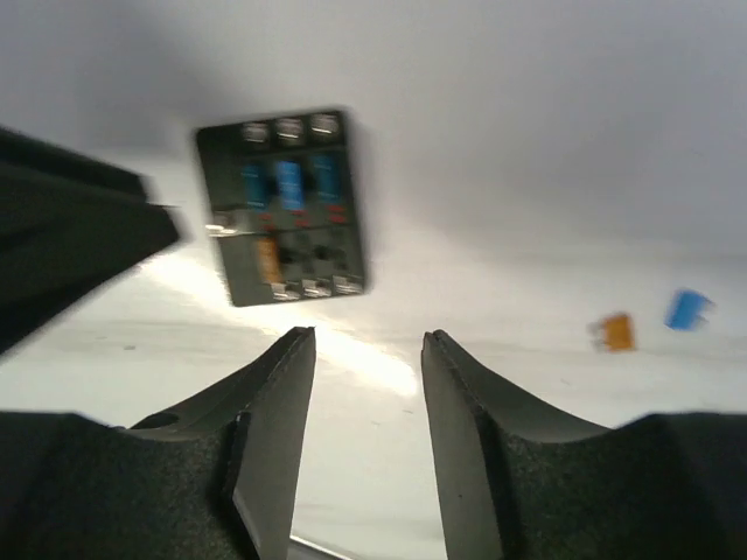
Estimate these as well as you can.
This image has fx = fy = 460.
> how much do we shift the wrist sideways to center the fingers on the small amber fuse seen at column 269, row 257
Use centimetres. Just the number. Use signs: + is right.
-4.7
> Left or right: where is the small black plastic fuse box seen at column 284, row 226 relative to the jaws?
left
> How far left or right of the fingertips is the blue fuse seen at column 288, row 169 (centimetres)? Just the number. Positive means right.
-3.4
> Tell me how much farther the gripper must advance to line up with the small amber fuse seen at column 269, row 257. Use centimetres. Just the number.
7.0
> So how far away from us is the blue fuse seen at column 288, row 169 in this picture (centimetres)? Just the number.
20.7
